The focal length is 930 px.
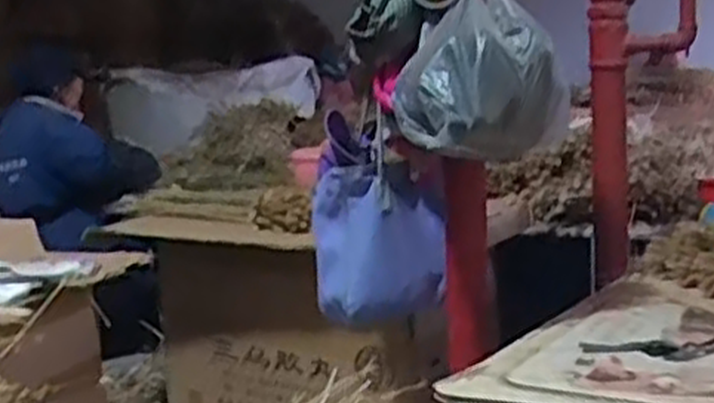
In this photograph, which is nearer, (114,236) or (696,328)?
(696,328)

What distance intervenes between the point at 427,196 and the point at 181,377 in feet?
2.879

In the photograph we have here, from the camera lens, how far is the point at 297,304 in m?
2.048

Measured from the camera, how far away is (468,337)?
1799mm

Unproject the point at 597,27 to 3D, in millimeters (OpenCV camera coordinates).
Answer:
(531, -386, 2011)

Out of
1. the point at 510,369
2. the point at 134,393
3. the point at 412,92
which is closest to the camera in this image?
the point at 510,369

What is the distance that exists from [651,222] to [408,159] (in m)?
1.050

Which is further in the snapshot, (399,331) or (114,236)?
(114,236)

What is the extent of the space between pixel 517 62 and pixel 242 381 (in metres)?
1.088

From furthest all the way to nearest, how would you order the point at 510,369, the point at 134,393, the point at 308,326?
the point at 134,393 > the point at 308,326 > the point at 510,369

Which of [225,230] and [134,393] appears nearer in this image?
[225,230]

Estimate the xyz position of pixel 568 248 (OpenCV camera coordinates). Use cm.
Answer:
(52.0, 11.5, 224.3)

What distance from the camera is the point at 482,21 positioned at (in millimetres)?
1484

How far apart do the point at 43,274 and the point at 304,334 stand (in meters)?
0.689

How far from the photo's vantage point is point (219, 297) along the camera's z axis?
214.7cm

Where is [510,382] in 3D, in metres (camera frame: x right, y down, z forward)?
(0.205, 0.243, 1.222)

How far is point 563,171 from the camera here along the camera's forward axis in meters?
2.556

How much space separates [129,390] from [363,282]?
1421 millimetres

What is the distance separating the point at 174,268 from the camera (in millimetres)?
2166

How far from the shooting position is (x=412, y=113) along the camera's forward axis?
1.450 metres

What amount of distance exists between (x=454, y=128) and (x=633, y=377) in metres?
0.465

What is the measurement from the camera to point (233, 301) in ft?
7.017

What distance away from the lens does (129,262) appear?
1.698 metres
